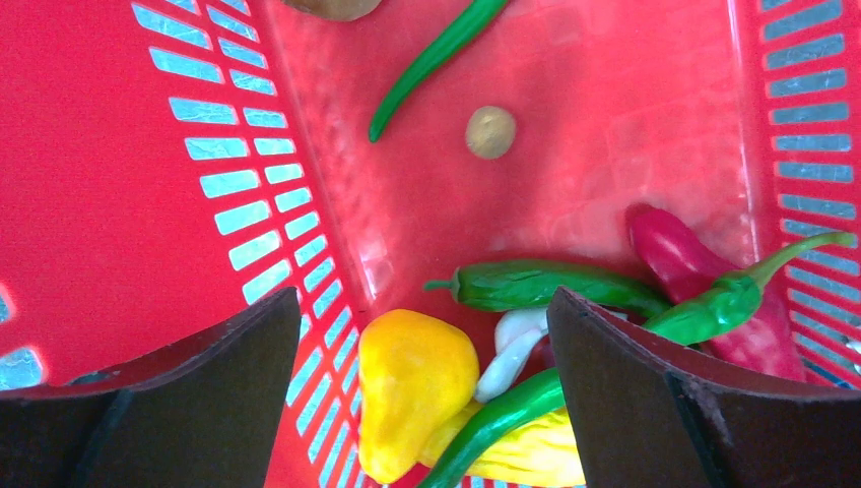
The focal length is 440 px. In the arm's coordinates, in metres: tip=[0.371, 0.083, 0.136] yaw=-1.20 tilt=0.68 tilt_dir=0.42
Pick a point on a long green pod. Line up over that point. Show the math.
Long green pod: at (501, 285)
Going straight down, the gripper lands at: (432, 230)
Offset right in the image ≈ 0.039 m
Offset up in the image ≈ -0.026 m
Image right, in the arm's axes = (cos(yaw), sin(yaw)) = (cos(-1.20), sin(-1.20)) = (0.362, -0.932)
Image up, in the arm's axes = (-sin(yaw), cos(yaw)) = (0.932, 0.362)
Move = offset right * image right + offset up * image up = 0.039 * (0.362, -0.932) + (-0.026) * (0.932, 0.362) = (-0.010, -0.046) m
New position = tip + move = (0.371, 0.083) + (-0.010, -0.046) = (0.361, 0.037) m
Distance to move = sqrt((-0.010)^2 + (-0.046)^2) = 0.047 m
Lined up before the move (within 0.02 m)? 0.047 >= 0.02, so no
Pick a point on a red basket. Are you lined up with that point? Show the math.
Red basket: at (201, 190)
Going straight down, the gripper lands at: (432, 230)
Offset right in the image ≈ -0.084 m
Offset up in the image ≈ 0.034 m
Image right, in the arm's axes = (cos(yaw), sin(yaw)) = (cos(-1.20), sin(-1.20)) = (0.362, -0.932)
Image up, in the arm's axes = (-sin(yaw), cos(yaw)) = (0.932, 0.362)
Move = offset right * image right + offset up * image up = -0.084 * (0.362, -0.932) + 0.034 * (0.932, 0.362) = (0.001, 0.091) m
New position = tip + move = (0.371, 0.083) + (0.001, 0.091) = (0.372, 0.174) m
Distance to move = sqrt(0.001^2 + 0.091^2) = 0.091 m
Lined up (within 0.02 m)? 0.091 >= 0.02, so no
